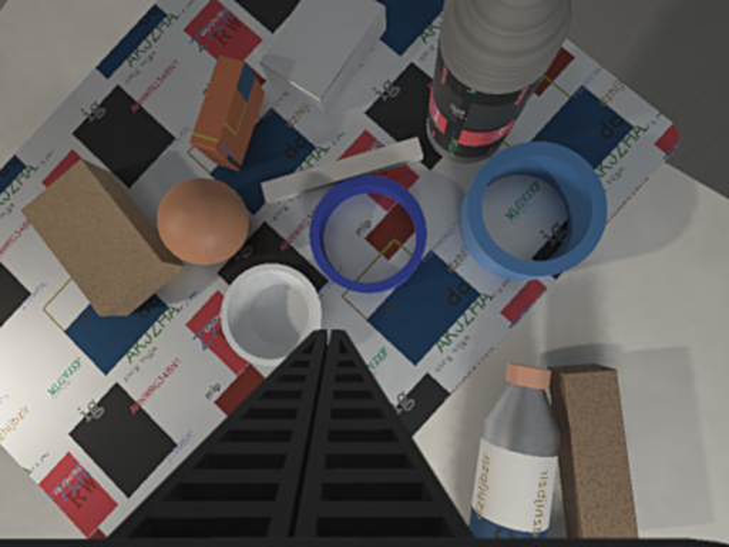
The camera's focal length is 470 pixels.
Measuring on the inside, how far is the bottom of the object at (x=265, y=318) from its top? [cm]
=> 2.5
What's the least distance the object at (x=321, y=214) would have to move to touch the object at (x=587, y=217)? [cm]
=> 2.8
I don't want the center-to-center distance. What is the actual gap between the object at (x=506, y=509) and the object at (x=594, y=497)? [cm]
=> 0.5
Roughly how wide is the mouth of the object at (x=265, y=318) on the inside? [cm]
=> 6.8
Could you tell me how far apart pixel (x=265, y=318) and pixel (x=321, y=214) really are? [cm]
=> 9.7
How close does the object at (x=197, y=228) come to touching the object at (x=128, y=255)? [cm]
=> 1.0
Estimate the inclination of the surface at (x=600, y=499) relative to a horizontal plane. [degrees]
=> 0
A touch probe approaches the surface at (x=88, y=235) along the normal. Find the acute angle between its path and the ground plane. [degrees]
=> 90
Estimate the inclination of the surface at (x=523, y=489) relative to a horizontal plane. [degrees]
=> 1
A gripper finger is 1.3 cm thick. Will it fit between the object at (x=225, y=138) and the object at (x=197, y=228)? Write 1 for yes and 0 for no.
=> 1
